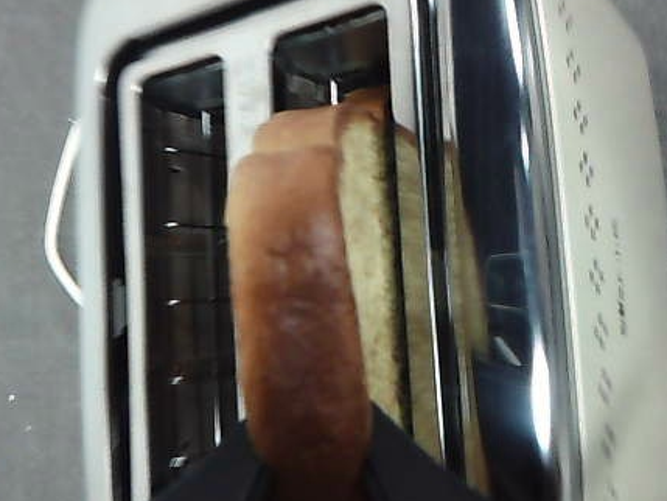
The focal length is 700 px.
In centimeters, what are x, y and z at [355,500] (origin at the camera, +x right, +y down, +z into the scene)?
(0.3, 3.4, 9.7)

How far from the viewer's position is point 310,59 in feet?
0.65

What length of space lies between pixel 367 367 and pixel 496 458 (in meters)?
0.03

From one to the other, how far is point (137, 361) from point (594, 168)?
14.6 cm

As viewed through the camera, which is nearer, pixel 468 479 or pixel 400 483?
pixel 400 483

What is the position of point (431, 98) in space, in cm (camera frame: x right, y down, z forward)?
(2.2, -3.5, 16.2)

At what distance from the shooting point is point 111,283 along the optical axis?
226 mm

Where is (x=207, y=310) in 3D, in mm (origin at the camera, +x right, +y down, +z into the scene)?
(-43, 21, 241)

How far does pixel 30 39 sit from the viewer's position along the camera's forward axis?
550 millimetres

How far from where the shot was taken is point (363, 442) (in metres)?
0.10

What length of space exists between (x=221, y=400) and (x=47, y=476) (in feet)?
1.19

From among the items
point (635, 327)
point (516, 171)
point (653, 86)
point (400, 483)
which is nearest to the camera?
point (400, 483)

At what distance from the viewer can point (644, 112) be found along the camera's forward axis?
26.8 cm

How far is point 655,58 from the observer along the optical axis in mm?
306

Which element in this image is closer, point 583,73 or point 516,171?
point 516,171

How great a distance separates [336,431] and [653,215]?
0.20 meters

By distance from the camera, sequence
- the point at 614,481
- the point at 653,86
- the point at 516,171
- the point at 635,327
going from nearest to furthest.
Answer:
the point at 516,171, the point at 614,481, the point at 635,327, the point at 653,86

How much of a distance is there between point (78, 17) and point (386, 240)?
442 mm

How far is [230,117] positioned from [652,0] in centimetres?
20.8

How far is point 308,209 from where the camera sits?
94mm

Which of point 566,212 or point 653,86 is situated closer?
point 566,212

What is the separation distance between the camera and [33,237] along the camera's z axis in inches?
21.51

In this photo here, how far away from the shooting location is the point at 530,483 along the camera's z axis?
0.481 ft
